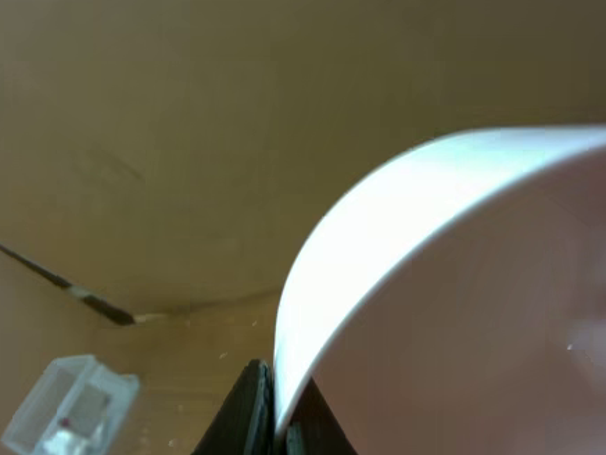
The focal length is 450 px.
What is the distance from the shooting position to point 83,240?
784 millimetres

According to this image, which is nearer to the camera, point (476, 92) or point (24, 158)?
point (476, 92)

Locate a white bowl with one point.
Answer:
(529, 305)

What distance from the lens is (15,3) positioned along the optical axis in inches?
15.84

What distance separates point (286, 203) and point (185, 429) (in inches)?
13.36

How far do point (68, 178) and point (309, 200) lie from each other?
0.376 m

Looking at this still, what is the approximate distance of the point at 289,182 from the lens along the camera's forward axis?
484 millimetres

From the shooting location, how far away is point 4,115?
1.825 feet

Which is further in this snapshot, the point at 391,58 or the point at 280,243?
the point at 280,243

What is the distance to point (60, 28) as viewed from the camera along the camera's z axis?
41.0cm

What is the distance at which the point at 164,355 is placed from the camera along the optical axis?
2.601 feet

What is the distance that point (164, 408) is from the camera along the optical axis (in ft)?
2.202

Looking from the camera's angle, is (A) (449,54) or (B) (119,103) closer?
(A) (449,54)

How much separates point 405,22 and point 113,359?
92.1 cm

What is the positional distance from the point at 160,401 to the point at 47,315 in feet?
2.321

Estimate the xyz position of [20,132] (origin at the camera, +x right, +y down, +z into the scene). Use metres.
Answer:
(-0.382, -0.128, 0.578)

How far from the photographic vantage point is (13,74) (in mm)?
485

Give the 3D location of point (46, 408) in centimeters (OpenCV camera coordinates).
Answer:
(-59.7, 42.1, 101.0)
